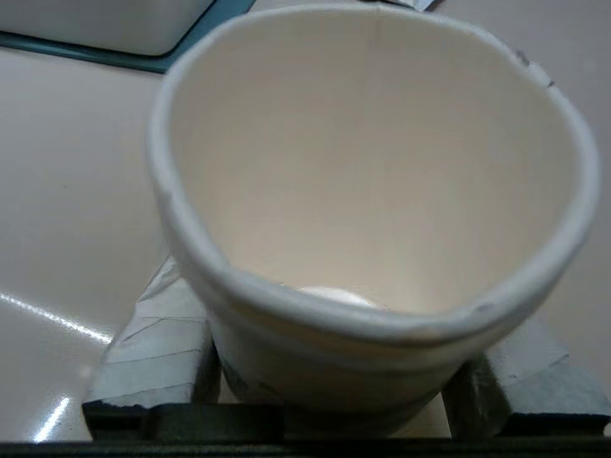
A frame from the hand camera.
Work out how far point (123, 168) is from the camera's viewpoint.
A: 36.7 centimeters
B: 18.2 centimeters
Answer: B
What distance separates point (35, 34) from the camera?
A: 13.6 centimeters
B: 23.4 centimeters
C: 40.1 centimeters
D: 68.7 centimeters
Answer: B
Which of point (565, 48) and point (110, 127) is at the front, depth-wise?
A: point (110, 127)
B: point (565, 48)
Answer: A
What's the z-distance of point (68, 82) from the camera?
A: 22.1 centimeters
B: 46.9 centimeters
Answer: A
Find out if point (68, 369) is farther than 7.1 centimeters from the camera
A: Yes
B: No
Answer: A
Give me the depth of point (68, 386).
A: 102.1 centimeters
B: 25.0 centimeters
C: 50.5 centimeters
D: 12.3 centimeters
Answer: D
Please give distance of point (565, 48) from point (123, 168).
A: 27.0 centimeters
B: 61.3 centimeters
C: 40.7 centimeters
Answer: A
